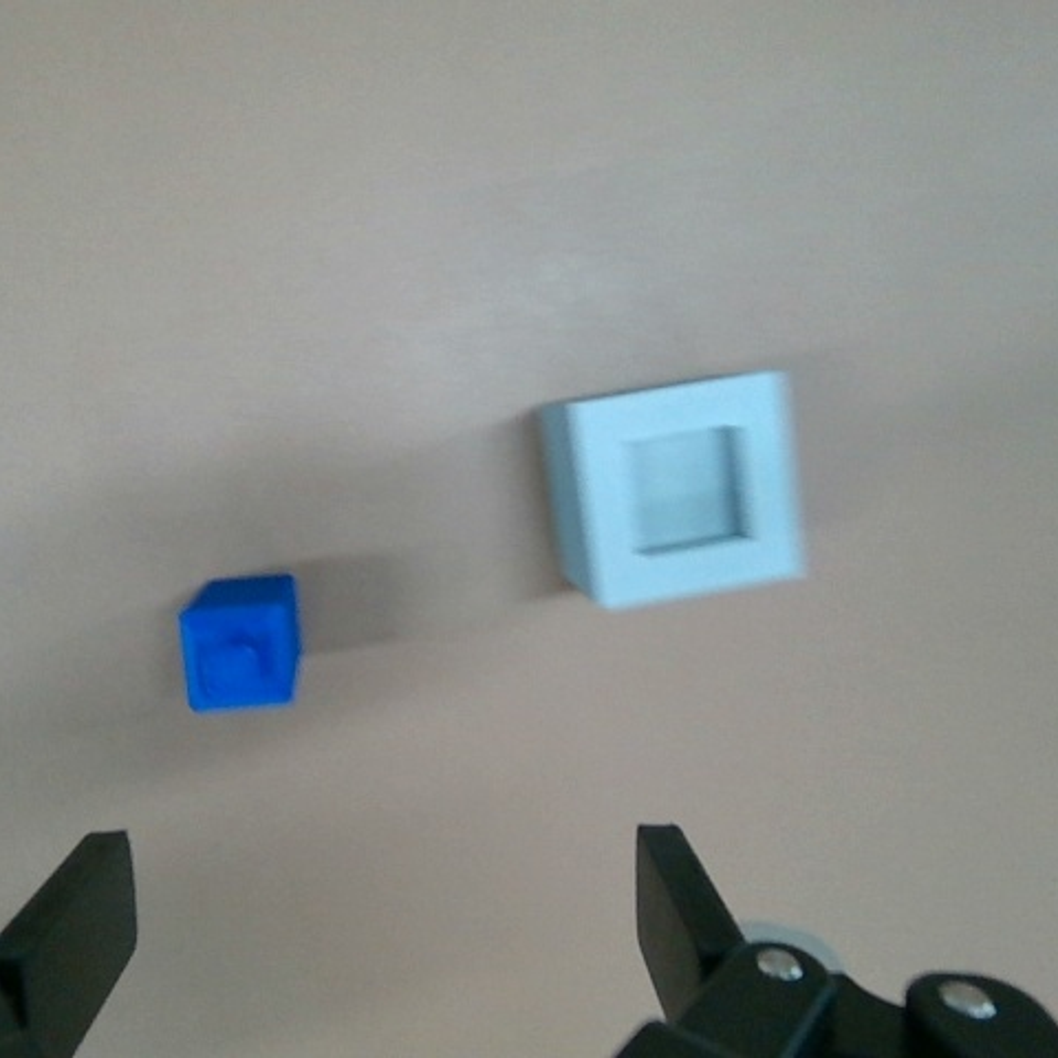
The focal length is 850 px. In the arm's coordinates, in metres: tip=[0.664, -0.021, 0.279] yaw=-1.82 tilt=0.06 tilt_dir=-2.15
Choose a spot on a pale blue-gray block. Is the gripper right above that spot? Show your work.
Pale blue-gray block: at (673, 494)
Where the gripper would land: (396, 551)
Error right in the image ≈ 0.124 m
Error up in the image ≈ 0.033 m
Image right, in the arm's axes = (cos(yaw), sin(yaw)) = (cos(-1.82), sin(-1.82)) = (-0.247, -0.969)
Image up, in the arm's axes = (-sin(yaw), cos(yaw)) = (0.969, -0.247)
Move = error right × image right + error up × image up = 0.124 × (-0.247, -0.969) + 0.033 × (0.969, -0.247) = (0.001, -0.128) m
Target = tip + move = (0.664, -0.021) + (0.001, -0.128) = (0.665, -0.149) m
Length of the move = √(0.001² + (-0.128)²) = 0.128 m
Lined up (within 0.02 m)? 0.128 ≥ 0.02, so no
